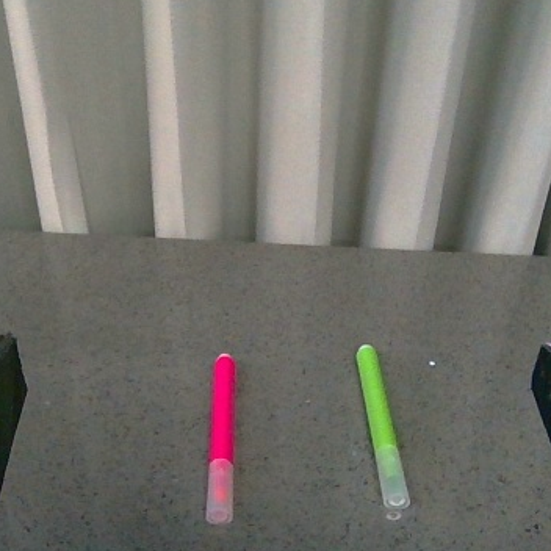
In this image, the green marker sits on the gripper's right.
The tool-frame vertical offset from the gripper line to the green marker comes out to 0.264 m down.
